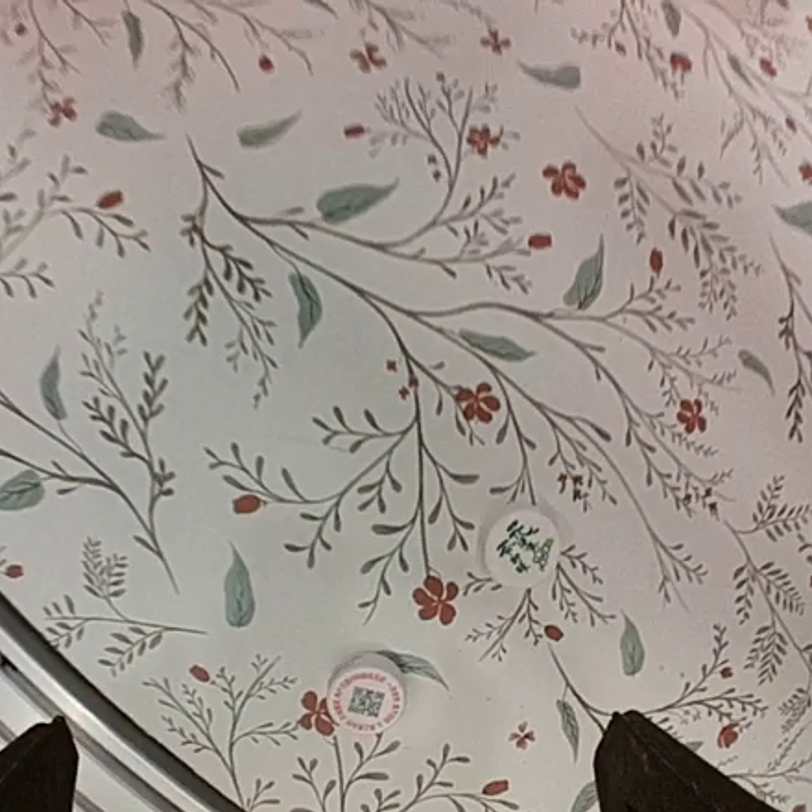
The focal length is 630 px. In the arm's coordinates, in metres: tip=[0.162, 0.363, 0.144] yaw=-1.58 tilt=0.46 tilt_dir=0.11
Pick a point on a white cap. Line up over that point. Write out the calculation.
White cap: at (368, 687)
Going straight down, the gripper lands at: (355, 588)
Offset right in the image ≈ 0.004 m
Offset up in the image ≈ -0.038 m
Image right, in the arm's axes = (cos(yaw), sin(yaw)) = (cos(-1.58), sin(-1.58)) = (-0.009, -1.000)
Image up, in the arm's axes = (-sin(yaw), cos(yaw)) = (1.000, -0.009)
Move = offset right × image right + offset up × image up = 0.004 × (-0.009, -1.000) + (-0.038) × (1.000, -0.009) = (-0.038, -0.004) m
Target = tip + move = (0.162, 0.363) + (-0.038, -0.004) = (0.124, 0.359) m
Distance to move = √((-0.038)² + (-0.004)²) = 0.038 m
Lined up to begin with (within 0.02 m)? 0.038 ≥ 0.02, so no
